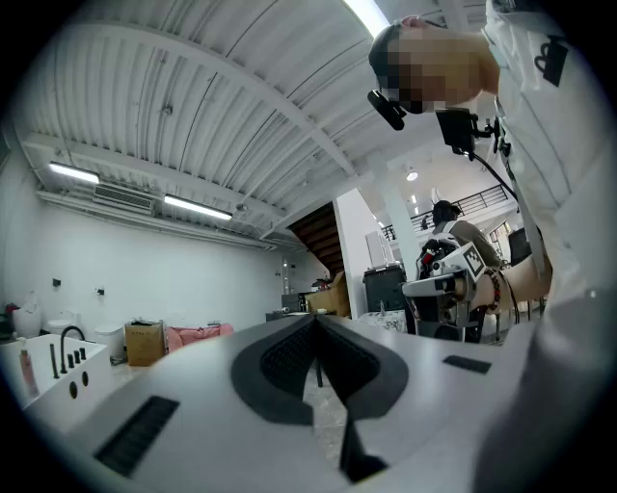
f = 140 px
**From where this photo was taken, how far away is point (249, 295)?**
355 centimetres

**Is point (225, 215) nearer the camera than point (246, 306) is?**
yes

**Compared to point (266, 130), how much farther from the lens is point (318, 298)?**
68 centimetres

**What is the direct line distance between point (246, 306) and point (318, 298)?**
232 centimetres

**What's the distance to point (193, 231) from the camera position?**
262 centimetres

